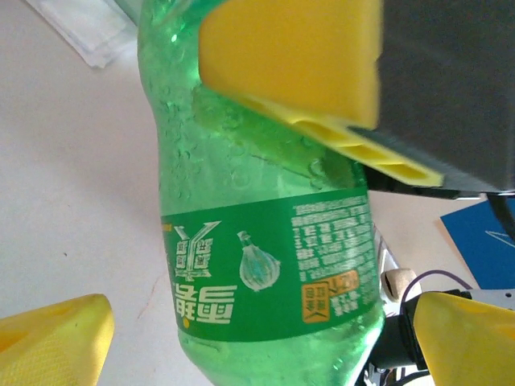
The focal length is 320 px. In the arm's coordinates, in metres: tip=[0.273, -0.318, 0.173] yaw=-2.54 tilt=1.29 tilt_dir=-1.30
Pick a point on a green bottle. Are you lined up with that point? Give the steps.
Green bottle: at (267, 224)
Spot straight below the gripper: (263, 310)
Error right in the image ~ -0.026 m
Error up in the image ~ 0.007 m
Image right, in the arm's axes = (cos(yaw), sin(yaw)) = (cos(-2.54), sin(-2.54)) = (-0.824, -0.566)
Image up, in the arm's axes = (-sin(yaw), cos(yaw)) = (0.566, -0.824)
Move = error right * image right + error up * image up = -0.026 * (-0.824, -0.566) + 0.007 * (0.566, -0.824) = (0.025, 0.009) m
Goal = tip + move = (0.273, -0.318) + (0.025, 0.009) = (0.298, -0.309) m
Distance to move = sqrt(0.025**2 + 0.009**2) = 0.027 m
Lined up (within 0.02 m)? 0.027 >= 0.02, so no
